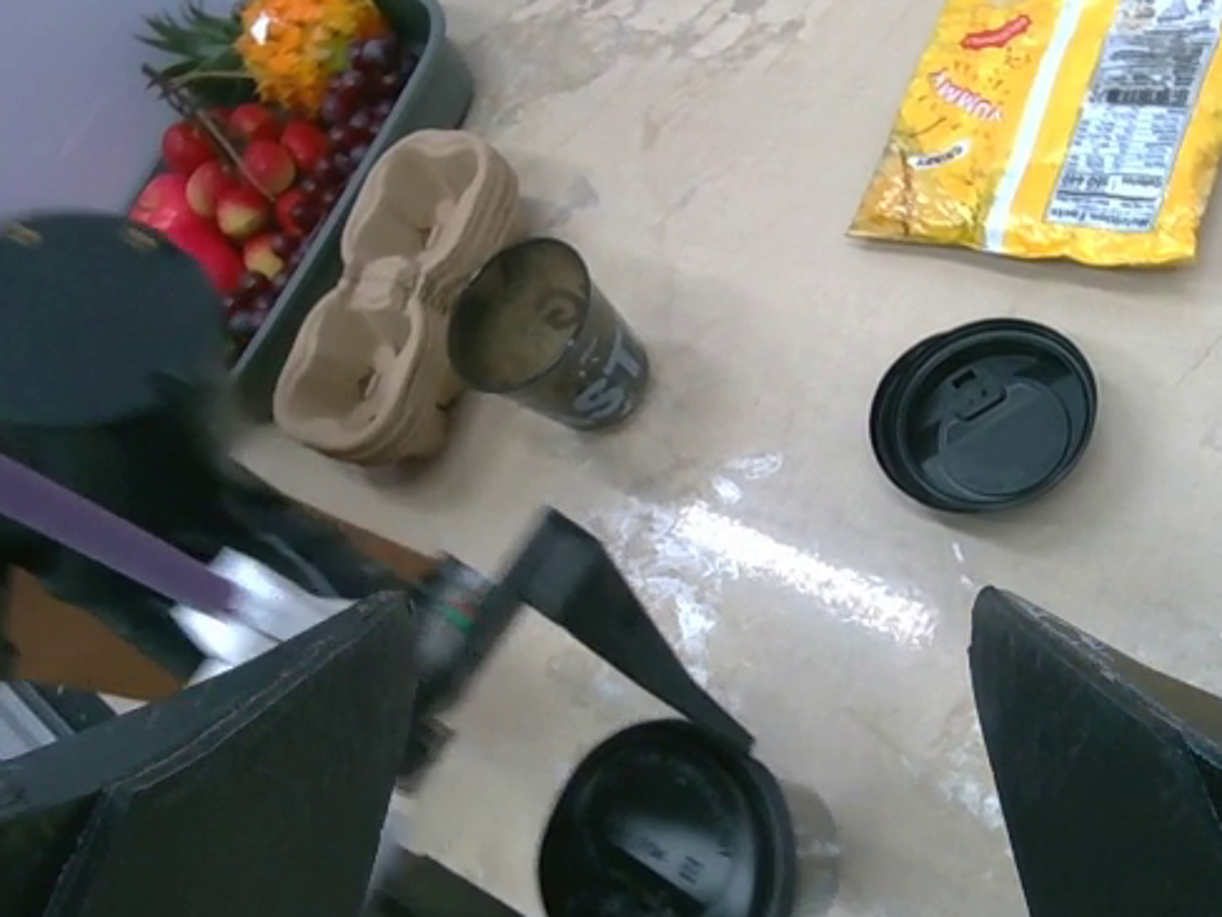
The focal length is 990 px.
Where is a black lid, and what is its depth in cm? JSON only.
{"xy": [982, 417], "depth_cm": 45.0}
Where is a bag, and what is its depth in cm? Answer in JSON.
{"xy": [1075, 91], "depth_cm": 47.8}
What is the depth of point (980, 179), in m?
0.492
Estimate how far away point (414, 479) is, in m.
0.629
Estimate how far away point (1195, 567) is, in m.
0.411
